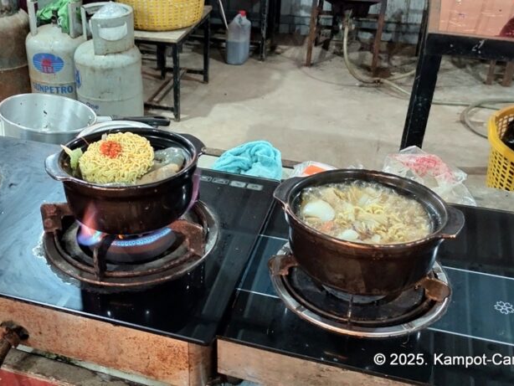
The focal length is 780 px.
[request] camera to the cooked noodles in pot at pixel (x=364, y=213) longer than camera to the stainless steel pot at pixel (x=53, y=117)? Yes or no?
[reply] no
[request] How far off is the stove trivet at pixel (x=359, y=306) from whoever took this picture?
[reply] 94.0 cm
[request] From the cooked noodles in pot at pixel (x=364, y=213), how far is the stainless steel pot at pixel (x=53, y=117)?
[reply] 94.3 cm
